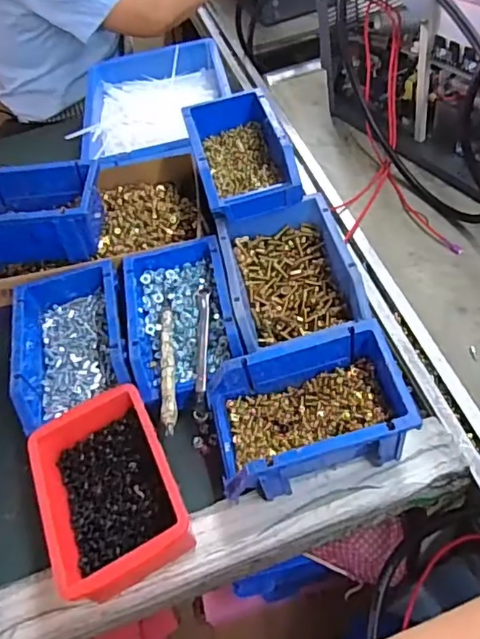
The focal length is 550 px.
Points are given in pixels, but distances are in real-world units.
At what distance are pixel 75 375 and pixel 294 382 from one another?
0.214m

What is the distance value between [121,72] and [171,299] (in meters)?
0.515

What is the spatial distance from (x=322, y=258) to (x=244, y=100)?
0.741 feet

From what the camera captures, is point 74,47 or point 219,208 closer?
point 219,208

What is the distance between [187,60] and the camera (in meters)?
0.879

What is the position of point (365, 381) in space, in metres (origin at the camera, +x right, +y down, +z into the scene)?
(0.111, 0.054, 0.485)

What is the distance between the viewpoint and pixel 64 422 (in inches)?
19.80

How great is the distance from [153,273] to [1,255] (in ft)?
0.571

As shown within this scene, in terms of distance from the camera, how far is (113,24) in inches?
35.82

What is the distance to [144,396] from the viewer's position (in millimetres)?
511

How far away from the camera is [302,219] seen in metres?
0.596

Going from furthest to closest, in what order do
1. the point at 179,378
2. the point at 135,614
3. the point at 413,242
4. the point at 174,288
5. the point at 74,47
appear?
the point at 74,47 → the point at 413,242 → the point at 174,288 → the point at 179,378 → the point at 135,614

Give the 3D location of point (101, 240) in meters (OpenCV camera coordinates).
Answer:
(-0.160, -0.093, 0.651)

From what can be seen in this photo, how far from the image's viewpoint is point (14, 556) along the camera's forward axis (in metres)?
0.488

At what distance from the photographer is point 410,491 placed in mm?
455

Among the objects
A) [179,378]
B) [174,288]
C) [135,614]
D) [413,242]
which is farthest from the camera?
[413,242]

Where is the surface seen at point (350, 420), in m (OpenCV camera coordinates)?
(0.094, 0.084, 0.468)

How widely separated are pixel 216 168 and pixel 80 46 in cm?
58.6

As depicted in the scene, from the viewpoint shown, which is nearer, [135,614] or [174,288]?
[135,614]

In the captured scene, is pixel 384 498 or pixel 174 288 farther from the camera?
pixel 174 288

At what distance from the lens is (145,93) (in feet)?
2.799

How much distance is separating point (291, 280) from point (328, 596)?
0.431 meters

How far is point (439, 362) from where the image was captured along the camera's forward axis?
1.803 feet
